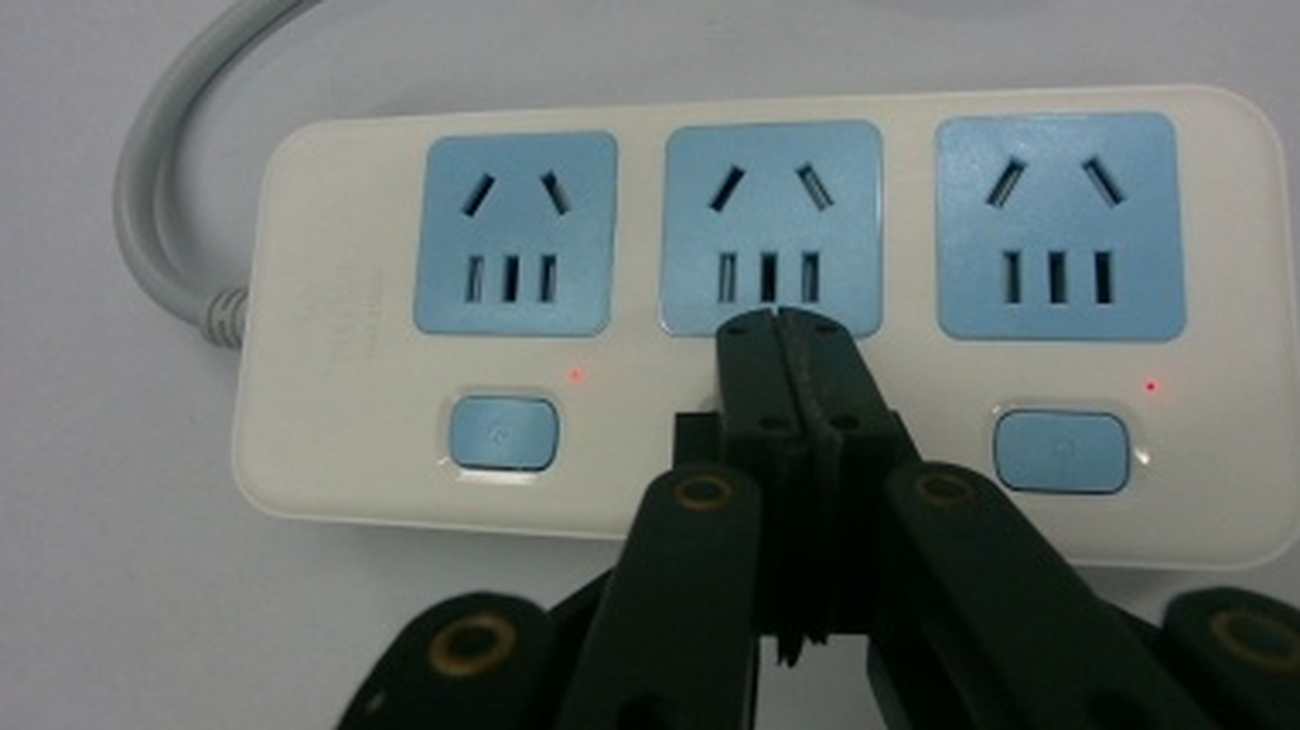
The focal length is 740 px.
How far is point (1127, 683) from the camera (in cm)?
4.9
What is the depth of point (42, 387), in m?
0.167
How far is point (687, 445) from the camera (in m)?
0.087
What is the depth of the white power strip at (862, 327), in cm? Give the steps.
Real size ~ 16.3 cm
Endpoints: (247, 327), (1294, 327)
Size in the image = 1294 - 247 = 1047 px
Depth = focal length * real size / size in the image = 740 * 16.3 / 1047 = 11.5 cm
